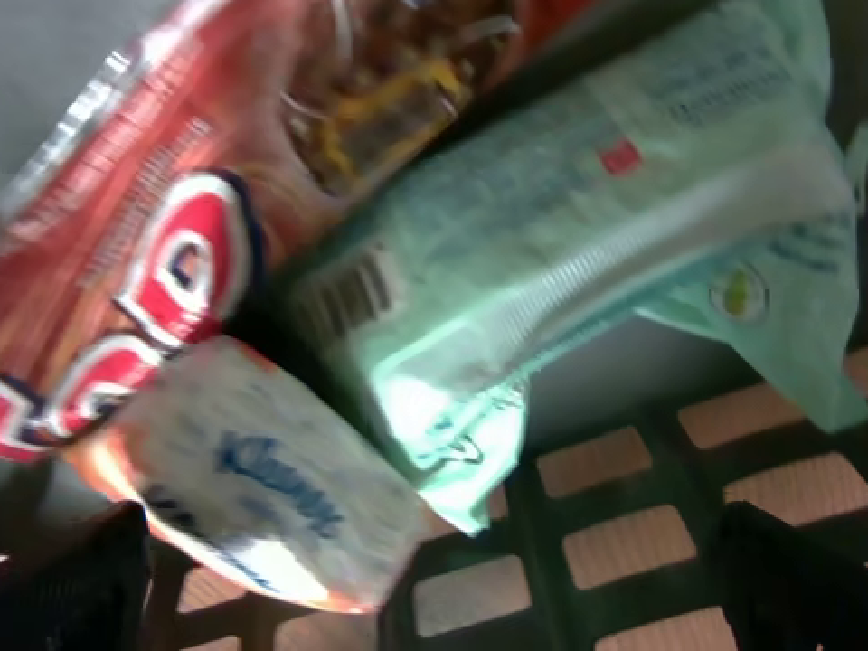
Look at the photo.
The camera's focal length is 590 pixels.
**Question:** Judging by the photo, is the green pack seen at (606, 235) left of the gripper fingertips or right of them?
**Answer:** right

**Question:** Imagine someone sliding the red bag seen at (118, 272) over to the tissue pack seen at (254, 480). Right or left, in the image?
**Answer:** right

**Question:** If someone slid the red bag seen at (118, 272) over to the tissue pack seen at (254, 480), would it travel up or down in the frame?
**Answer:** down

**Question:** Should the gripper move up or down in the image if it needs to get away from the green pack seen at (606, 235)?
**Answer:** down

